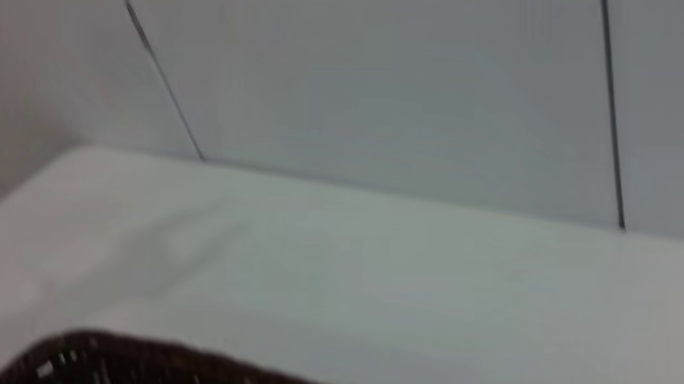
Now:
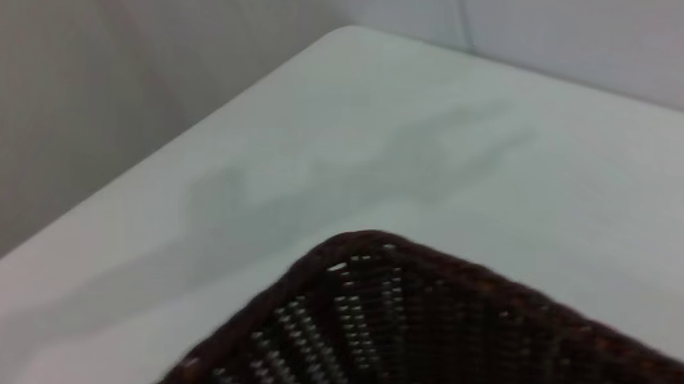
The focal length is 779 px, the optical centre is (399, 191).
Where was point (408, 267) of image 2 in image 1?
[112, 357]
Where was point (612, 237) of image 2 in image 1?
[323, 304]
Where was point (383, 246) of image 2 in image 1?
[88, 343]
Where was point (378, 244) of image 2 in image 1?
[83, 341]
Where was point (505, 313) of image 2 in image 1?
[198, 382]
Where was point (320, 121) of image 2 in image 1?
[53, 239]
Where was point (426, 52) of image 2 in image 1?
[158, 161]
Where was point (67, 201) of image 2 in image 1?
out of view
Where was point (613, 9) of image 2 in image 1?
[305, 109]
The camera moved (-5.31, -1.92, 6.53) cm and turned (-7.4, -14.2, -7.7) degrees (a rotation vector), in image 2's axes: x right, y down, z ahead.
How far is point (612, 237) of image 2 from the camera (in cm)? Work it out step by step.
Match in image 1: (323, 304)
Lens distortion: small
Corrected for the turn = (323, 304) rotated by (7.4, 14.2, 7.7) degrees = (509, 205)
Disparity in x = 509 - 612 = -103 px
Pixels from centre = 509 - 399 = 110 px
Depth = (focal length * move right - pixels from centre * move ahead) / disparity = (779 * (-5.31) - 110 * 6.53) / (-103) = (-4136.49 - 718.3) / (-103) = -4854.79 / (-103) = 47.1 cm
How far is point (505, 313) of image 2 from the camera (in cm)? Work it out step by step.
Match in image 1: (198, 382)
Lens distortion: small
Corrected for the turn = (198, 382) rotated by (7.4, 14.2, 7.7) degrees = (381, 259)
Disparity in x = 381 - 505 = -124 px
Pixels from centre = 381 - 399 = -18 px
Depth = (focal length * move right - pixels from centre * move ahead) / disparity = (779 * (-5.31) - (-18) * 6.53) / (-124) = (-4136.49 - (-117.54)) / (-124) = -4018.95 / (-124) = 32.4 cm
